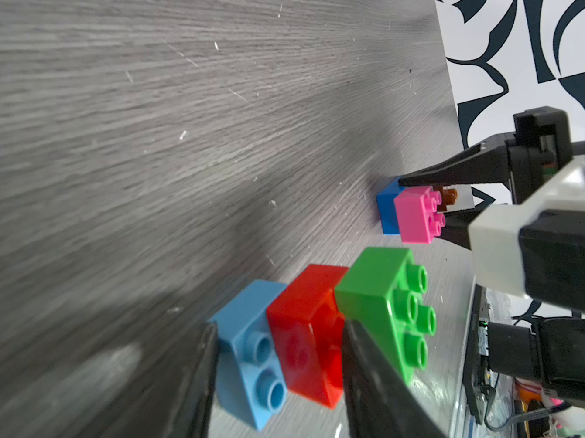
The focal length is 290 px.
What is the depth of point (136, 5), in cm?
9.5
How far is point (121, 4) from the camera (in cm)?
9.1
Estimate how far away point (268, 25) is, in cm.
14.8
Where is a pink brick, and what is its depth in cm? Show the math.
Pixel: (421, 223)
Endpoints: (397, 218), (436, 212)
Size in pixels = √((436 - 397)² + (218 - 212)²) = 39 px
Physical size ≈ 2.7 cm
Distance from the camera = focal length · physical size / size in pixels = 290 · 2.7 / 39 = 20.1 cm
